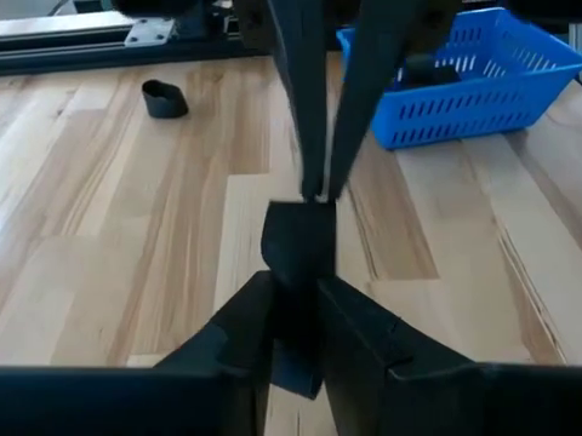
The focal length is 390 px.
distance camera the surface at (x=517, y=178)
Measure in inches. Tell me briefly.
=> In this image, the depth of the surface at (x=517, y=178) is roughly 11.4 inches.
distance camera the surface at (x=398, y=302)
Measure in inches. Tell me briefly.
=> In this image, the depth of the surface at (x=398, y=302) is roughly 8.9 inches.
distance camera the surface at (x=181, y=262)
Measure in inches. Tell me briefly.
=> In this image, the depth of the surface at (x=181, y=262) is roughly 9.8 inches.
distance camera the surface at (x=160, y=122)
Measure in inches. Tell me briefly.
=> In this image, the depth of the surface at (x=160, y=122) is roughly 14.1 inches.
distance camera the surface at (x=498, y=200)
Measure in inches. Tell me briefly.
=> In this image, the depth of the surface at (x=498, y=200) is roughly 10.9 inches.
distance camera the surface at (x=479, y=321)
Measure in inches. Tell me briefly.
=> In this image, the depth of the surface at (x=479, y=321) is roughly 8.5 inches.
